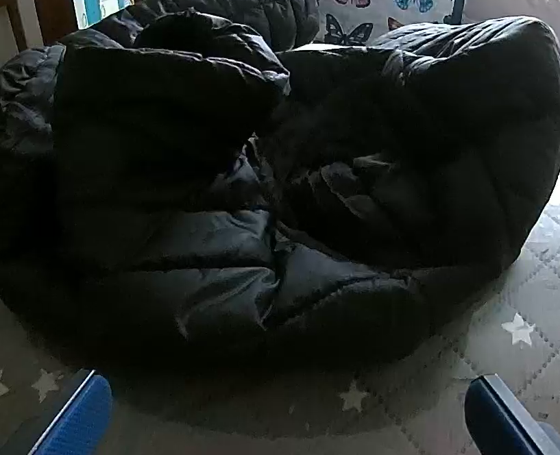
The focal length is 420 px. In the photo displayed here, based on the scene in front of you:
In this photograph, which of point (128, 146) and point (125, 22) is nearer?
point (128, 146)

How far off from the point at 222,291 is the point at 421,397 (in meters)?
0.104

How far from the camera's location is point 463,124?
0.590ft

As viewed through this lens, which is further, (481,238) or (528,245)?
(528,245)

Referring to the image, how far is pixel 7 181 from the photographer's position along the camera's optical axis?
183mm

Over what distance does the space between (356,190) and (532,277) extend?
132mm

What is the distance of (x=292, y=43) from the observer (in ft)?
1.411

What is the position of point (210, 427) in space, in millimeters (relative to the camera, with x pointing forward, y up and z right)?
(174, -90, -32)

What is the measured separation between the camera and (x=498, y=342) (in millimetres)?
195

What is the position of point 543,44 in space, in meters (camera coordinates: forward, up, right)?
(0.151, 0.084, 0.117)

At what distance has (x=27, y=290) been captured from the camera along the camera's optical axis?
7.45 inches

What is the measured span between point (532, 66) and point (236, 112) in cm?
13.6

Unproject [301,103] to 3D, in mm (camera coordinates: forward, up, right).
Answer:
(266, 81, 14)

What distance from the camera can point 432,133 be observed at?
0.192 m

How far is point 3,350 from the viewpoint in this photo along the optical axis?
19.9 cm

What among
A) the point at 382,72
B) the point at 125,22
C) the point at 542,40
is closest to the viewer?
the point at 542,40

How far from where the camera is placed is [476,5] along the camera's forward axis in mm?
1237

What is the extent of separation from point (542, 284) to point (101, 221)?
0.805ft

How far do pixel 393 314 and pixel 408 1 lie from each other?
1436 millimetres

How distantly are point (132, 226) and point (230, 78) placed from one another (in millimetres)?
77

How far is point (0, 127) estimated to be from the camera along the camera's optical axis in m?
0.185

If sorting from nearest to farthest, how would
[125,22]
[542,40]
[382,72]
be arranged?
[542,40] < [382,72] < [125,22]

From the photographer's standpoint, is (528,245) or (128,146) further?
(528,245)
